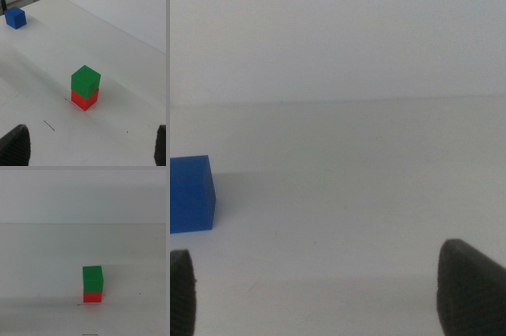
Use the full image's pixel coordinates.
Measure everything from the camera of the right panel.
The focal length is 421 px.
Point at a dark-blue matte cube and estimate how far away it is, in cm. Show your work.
Pixel: (179, 194)
Edges: (175, 158), (182, 231)
Size in pixels = sqrt((182 - 175)**2 + (231 - 158)**2) = 73 px
Real size ~ 6.9 cm
Depth = focal length * real size / size in pixels = 421 * 6.9 / 73 = 39.8 cm
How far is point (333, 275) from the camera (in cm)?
33.2
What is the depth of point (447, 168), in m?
0.460
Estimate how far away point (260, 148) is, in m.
0.520
